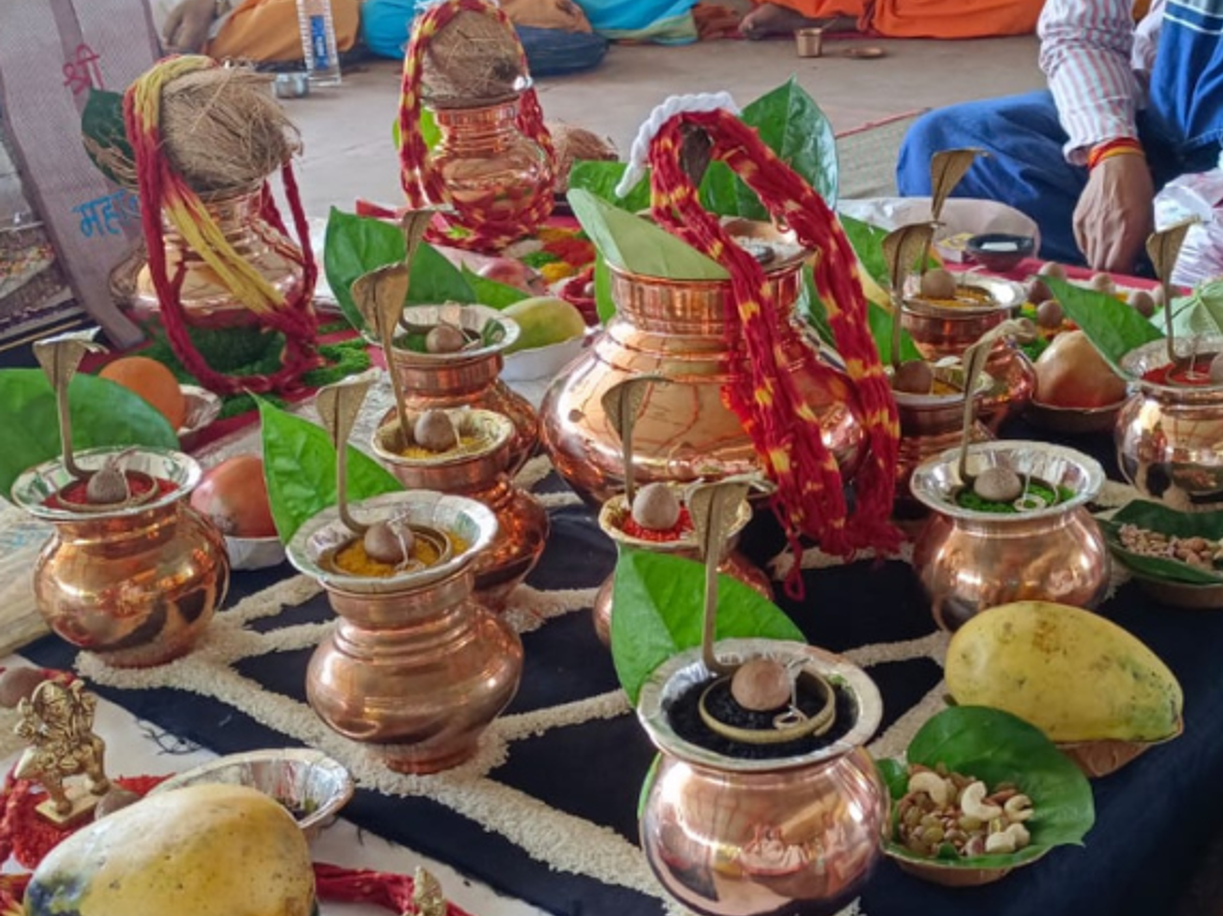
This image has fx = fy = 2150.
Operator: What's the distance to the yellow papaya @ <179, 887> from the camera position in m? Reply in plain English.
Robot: The yellow papaya @ <179, 887> is at a depth of 0.86 metres.
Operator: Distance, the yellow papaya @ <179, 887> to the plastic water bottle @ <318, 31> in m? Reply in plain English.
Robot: Taking depth into account, the yellow papaya @ <179, 887> and the plastic water bottle @ <318, 31> are 3.87 metres apart.
